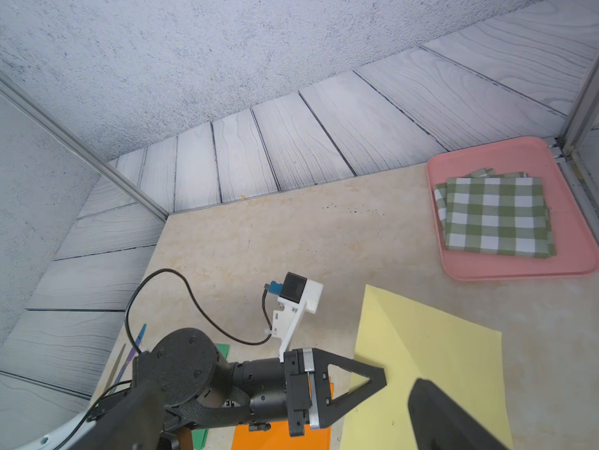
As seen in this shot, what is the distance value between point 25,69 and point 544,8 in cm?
104.1

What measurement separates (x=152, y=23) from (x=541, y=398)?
2.930 ft

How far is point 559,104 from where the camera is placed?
0.534 m

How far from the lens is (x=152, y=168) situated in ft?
2.727

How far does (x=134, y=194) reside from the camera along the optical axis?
0.869 metres

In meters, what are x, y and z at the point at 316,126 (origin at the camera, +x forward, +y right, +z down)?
(0.660, 0.041, -0.227)

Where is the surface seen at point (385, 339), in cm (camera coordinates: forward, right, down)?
(26.9, 8.9, 11.1)

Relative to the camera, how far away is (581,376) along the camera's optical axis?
1.217 feet

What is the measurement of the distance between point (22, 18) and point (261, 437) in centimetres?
90.9

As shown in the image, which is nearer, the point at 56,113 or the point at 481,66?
the point at 481,66

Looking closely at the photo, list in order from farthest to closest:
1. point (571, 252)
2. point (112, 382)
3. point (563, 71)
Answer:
point (112, 382) → point (563, 71) → point (571, 252)

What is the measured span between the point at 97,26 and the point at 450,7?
2.196ft

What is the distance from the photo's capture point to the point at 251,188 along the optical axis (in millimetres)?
843

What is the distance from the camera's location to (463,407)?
0.810ft

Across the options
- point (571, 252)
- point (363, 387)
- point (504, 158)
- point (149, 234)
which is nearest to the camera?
point (363, 387)

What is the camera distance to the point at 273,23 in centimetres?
51.1

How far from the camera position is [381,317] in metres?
0.277

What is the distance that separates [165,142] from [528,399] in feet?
3.059

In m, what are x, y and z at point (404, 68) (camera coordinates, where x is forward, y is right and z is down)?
(0.534, 0.205, -0.286)

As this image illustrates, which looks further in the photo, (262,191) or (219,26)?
(262,191)

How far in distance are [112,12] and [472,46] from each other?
68.1 centimetres

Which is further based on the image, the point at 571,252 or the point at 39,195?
the point at 39,195

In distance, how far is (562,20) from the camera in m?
0.438
